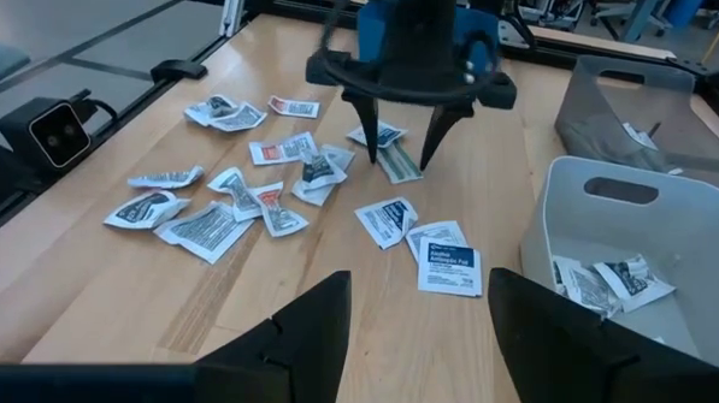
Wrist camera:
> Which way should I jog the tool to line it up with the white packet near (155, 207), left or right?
left
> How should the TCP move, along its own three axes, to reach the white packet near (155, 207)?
19.2 cm left, 4.8 cm down, 19.7 cm forward
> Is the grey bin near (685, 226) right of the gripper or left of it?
right
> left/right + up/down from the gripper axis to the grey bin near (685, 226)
22.8 cm right, 6.1 cm down
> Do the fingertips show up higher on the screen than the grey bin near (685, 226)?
no
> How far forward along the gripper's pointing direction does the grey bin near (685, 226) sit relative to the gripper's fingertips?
18.9 cm
